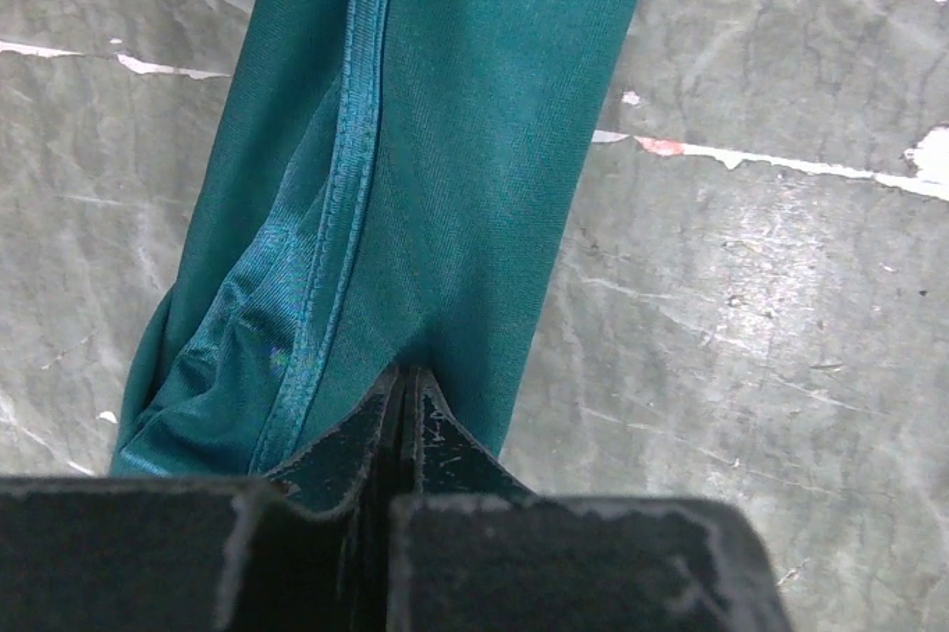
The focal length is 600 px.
Prompt: What's the lateral misalignment of the cloth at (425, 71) relative to the jaws?
Response: 0.004 m right

Prompt: How far off is the cloth from whoever took this picture?
A: 0.131 m B: 0.062 m C: 0.029 m D: 0.278 m
Response: A

